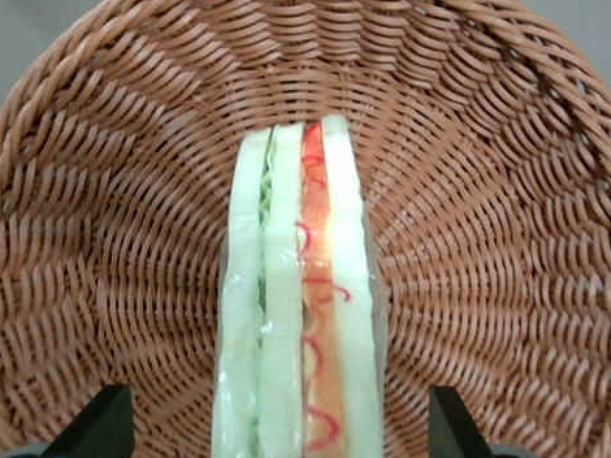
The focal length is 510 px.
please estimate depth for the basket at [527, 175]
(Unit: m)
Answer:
It's about 0.230 m away.
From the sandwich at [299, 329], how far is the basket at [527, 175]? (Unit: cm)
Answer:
The distance is about 13.9 cm.
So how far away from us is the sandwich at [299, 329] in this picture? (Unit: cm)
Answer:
Maybe 15.8 cm.
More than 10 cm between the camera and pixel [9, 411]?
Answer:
yes
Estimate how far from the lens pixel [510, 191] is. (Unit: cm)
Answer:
It's roughly 23.8 cm from the lens.
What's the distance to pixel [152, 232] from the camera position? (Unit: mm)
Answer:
Maybe 246 mm.
